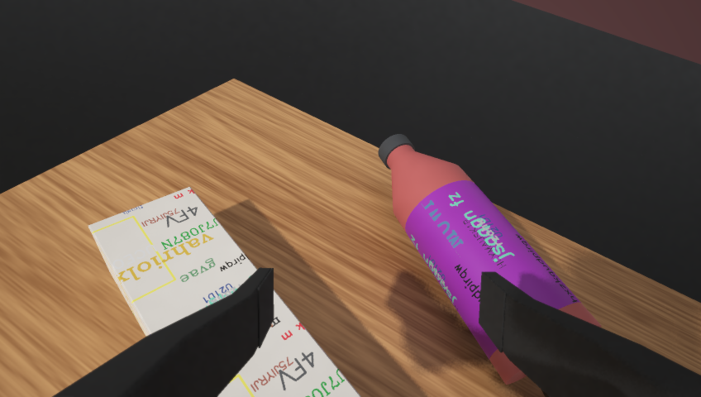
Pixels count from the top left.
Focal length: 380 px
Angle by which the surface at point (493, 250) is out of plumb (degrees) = 67
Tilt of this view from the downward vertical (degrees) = 46
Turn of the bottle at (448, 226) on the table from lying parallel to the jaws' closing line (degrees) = 65
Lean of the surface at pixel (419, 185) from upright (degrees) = 45
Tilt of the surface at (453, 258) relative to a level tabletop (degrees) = 65
